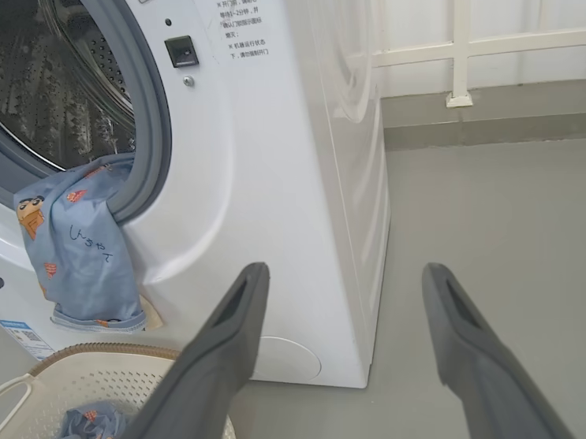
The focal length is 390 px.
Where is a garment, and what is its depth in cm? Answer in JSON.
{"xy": [72, 234], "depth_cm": 40.7}
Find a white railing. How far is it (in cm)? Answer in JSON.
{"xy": [549, 41], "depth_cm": 92.9}
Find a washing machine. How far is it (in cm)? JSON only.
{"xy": [44, 49], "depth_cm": 62.0}
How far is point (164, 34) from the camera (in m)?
0.29
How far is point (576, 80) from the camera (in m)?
1.09
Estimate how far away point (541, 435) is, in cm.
5.9
